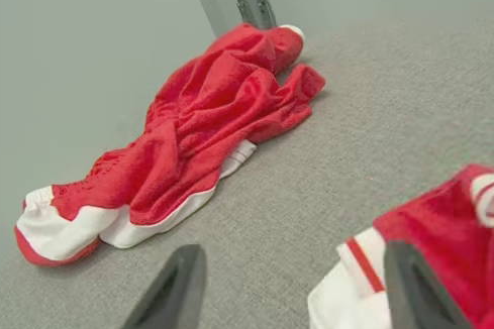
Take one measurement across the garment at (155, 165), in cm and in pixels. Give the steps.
True size ≈ 27.3 cm
Opposite edges: (37, 264), (302, 43)
Size in the image = √((302 − 37)² + (264 − 43)²) = 345 px
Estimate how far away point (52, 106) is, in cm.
75.7
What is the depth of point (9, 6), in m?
0.683
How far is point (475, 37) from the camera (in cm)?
36.2
